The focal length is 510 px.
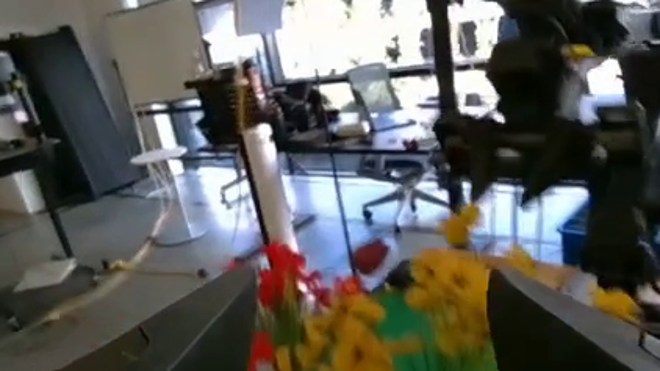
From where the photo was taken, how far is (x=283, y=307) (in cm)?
43.8

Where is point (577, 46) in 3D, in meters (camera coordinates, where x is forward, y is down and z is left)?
(0.436, -0.118, -0.211)

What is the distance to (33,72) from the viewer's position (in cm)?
406.5

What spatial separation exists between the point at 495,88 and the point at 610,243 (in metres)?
0.34

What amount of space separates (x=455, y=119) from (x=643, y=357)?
426 mm

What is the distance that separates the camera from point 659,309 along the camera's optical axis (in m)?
0.68

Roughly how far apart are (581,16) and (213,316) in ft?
1.51

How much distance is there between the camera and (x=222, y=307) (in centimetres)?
8.4

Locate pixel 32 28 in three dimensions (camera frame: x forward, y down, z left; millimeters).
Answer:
(4164, -1284, 2449)

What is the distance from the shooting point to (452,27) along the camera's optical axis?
1088mm

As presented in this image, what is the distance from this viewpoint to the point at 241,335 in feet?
0.31

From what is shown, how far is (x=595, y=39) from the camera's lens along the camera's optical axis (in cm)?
45.1

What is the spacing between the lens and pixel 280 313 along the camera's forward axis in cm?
44.0

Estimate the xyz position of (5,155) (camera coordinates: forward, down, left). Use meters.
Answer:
(2.635, -0.156, 1.705)

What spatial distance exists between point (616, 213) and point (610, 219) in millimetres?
11

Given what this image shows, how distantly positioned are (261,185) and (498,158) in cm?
207.9

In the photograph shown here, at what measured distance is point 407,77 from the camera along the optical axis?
3.25 metres
